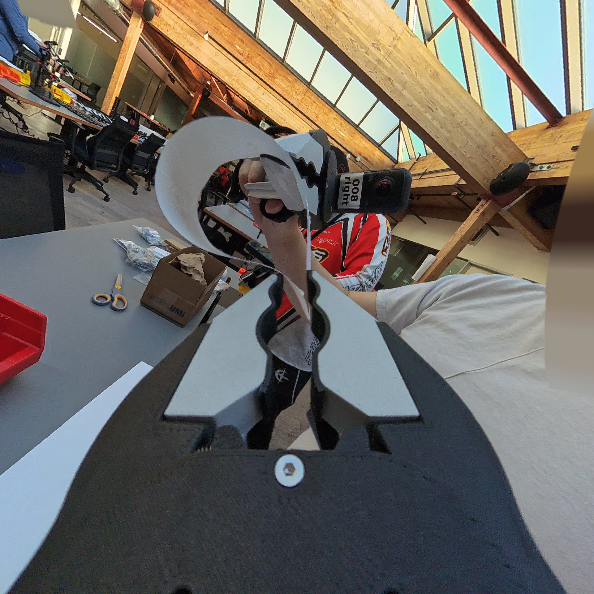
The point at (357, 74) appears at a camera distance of 285.0cm.
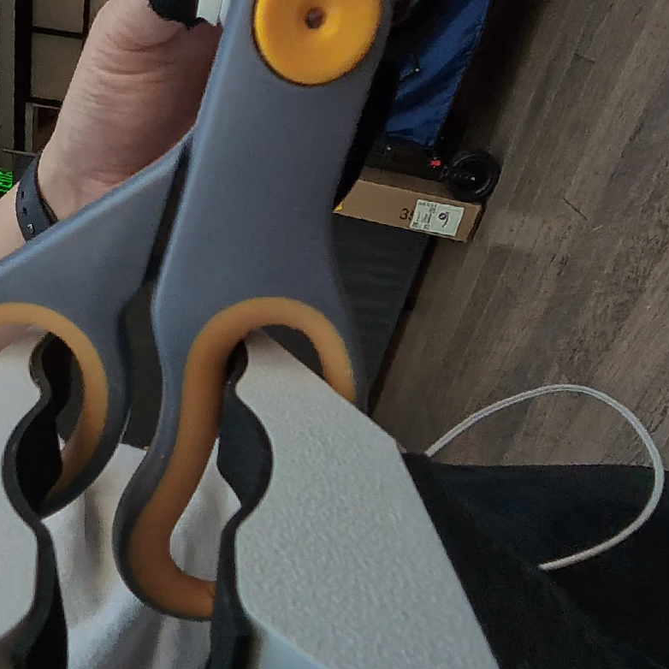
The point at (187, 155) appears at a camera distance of 11.0cm.
